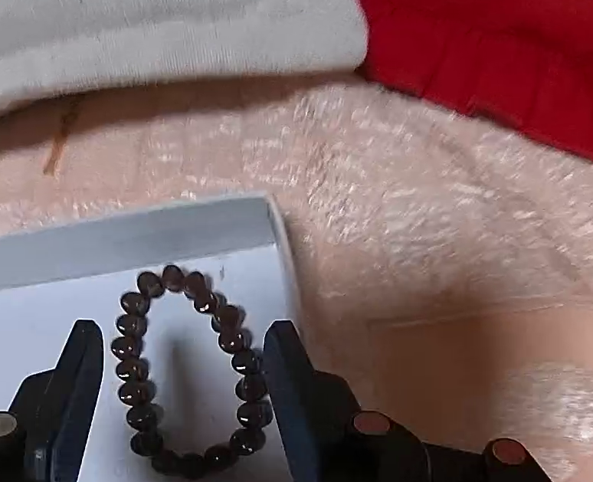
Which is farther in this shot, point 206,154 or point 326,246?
point 206,154

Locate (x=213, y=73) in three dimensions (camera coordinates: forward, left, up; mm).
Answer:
(183, 32, 69)

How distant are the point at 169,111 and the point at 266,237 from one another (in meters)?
0.097

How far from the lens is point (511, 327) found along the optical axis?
147 mm

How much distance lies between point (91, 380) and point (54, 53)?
152mm

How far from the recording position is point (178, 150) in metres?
0.213

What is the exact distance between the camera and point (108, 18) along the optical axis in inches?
6.79

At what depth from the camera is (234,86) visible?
0.225 m

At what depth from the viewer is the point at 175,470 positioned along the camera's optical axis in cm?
13.9

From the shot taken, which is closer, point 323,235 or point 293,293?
point 293,293

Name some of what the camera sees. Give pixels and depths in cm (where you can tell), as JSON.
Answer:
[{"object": "dark brown bead bracelet", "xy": [129, 368]}, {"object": "box floor", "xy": [50, 322], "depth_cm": 17.5}]

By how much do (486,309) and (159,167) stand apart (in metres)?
0.152

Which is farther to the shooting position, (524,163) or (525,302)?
(524,163)

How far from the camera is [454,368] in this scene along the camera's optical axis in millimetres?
146

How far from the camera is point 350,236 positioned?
0.175 metres

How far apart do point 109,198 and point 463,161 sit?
156 millimetres

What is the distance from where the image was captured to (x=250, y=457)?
143mm

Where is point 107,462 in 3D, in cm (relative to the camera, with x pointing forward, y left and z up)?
(14.6, 6.3, -8.1)
